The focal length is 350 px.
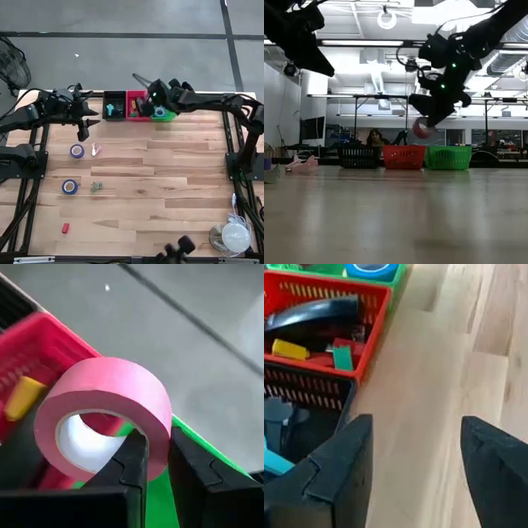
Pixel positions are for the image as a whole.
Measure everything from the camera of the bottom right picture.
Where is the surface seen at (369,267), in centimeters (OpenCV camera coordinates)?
(-2.9, -14.3, 38.1)

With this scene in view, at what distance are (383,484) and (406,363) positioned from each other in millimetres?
131

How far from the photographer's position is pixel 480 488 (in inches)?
3.64

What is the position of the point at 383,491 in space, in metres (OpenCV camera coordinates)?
(-0.012, 0.084, 0.311)

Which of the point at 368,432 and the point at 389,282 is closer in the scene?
the point at 368,432

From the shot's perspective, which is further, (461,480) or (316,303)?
(316,303)

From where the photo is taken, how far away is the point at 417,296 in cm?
42.3

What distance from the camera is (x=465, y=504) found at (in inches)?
11.80

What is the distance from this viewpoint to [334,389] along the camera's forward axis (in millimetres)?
319

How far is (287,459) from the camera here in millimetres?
326

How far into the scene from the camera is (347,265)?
38.1cm

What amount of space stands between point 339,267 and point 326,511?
16.48 inches

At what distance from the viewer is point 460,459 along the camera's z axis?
0.320 metres

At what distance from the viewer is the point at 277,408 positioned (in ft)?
1.009

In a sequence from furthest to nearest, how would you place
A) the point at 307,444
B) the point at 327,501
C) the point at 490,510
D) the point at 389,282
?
the point at 389,282 → the point at 307,444 → the point at 490,510 → the point at 327,501

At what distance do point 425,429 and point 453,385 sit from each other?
0.056 m

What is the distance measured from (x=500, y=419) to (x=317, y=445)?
0.177 meters

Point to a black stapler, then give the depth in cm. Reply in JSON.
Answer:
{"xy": [313, 316], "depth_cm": 34.6}
